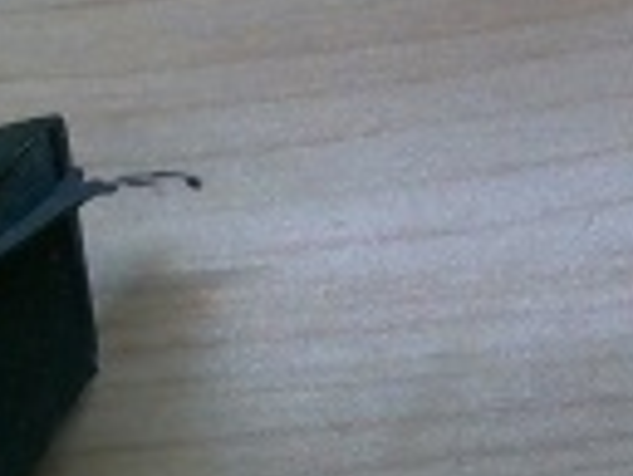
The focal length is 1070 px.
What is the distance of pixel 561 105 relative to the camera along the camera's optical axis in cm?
12.7

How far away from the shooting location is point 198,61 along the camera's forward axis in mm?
137

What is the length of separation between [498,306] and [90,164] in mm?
53

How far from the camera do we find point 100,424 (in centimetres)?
12.5

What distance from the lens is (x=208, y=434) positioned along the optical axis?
12.3 centimetres

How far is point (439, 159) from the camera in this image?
0.418 ft

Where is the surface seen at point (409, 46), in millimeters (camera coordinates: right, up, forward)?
(12, 24, 133)

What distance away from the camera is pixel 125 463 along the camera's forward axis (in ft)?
0.40

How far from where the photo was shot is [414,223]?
12.6 cm

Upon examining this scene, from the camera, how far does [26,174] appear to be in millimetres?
92

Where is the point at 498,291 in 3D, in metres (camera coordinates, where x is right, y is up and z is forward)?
(0.021, -0.006, 0.121)

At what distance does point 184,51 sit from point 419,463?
0.06 m

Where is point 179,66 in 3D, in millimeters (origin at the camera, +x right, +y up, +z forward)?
(-17, 22, 137)

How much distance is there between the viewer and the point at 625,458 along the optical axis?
11.3 cm
